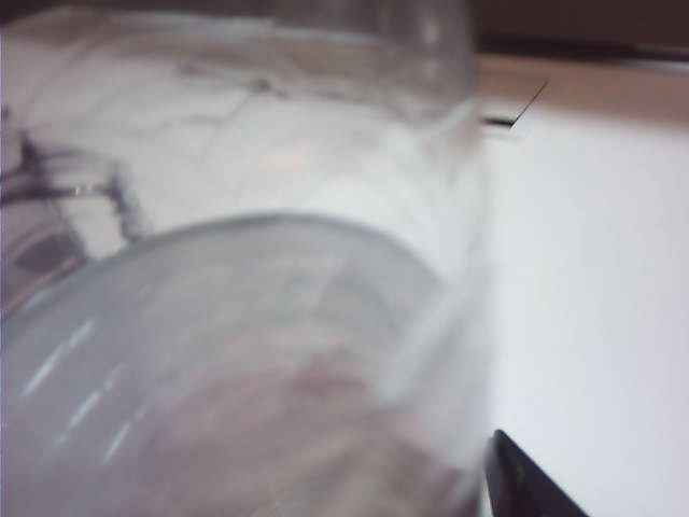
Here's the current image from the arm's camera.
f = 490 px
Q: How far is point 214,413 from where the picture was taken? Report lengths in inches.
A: Approximately 8.2 inches.
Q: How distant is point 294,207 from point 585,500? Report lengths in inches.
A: It comes to 8.7 inches.
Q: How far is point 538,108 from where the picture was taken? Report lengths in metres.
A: 0.381 metres or so.
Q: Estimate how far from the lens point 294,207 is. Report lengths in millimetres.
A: Estimated at 315 millimetres.
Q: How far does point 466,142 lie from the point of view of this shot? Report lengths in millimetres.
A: Depth: 353 millimetres.
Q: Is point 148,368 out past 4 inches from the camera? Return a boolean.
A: true
